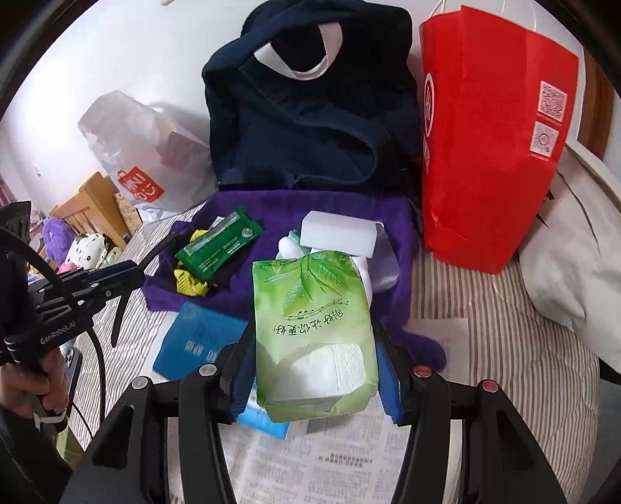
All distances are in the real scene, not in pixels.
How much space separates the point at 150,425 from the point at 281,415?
0.197 ft

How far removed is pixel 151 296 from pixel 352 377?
1.032ft

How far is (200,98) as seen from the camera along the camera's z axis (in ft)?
1.278

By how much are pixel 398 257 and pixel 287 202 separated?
18.7 centimetres

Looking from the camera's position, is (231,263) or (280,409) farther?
(231,263)

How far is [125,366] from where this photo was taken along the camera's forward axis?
0.245m

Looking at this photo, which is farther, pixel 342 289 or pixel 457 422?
pixel 457 422

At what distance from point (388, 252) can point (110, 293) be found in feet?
0.927

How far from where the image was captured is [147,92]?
0.369 m

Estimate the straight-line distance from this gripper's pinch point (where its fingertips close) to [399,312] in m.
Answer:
0.104

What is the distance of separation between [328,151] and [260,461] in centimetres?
41.8

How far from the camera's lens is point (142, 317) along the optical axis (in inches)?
11.77

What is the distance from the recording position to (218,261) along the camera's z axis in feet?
0.988

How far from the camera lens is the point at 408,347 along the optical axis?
0.183 metres

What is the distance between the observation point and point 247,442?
17.8cm

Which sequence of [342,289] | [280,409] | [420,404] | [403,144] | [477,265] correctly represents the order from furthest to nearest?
[403,144] > [477,265] > [342,289] > [280,409] > [420,404]

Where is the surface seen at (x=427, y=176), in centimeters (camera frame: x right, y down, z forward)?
(13.3, -10.4, 24.9)

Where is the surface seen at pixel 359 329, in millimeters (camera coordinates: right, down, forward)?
(19, 29, 100)

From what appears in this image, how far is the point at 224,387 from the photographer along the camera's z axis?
0.069 meters

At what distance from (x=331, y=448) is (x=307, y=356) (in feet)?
0.482

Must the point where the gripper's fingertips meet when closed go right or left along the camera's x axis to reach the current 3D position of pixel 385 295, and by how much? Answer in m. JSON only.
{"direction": "right", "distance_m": 0.070}

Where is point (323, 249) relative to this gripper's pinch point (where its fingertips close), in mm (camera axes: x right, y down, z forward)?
(8, -53, 131)

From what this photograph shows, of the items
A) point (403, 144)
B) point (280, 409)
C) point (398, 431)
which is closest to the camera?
point (280, 409)

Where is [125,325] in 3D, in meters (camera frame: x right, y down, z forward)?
(-0.313, 0.101, 0.294)

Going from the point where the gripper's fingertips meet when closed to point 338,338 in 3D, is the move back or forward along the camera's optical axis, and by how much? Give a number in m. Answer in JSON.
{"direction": "back", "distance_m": 0.032}

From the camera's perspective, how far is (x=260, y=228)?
13.80 inches
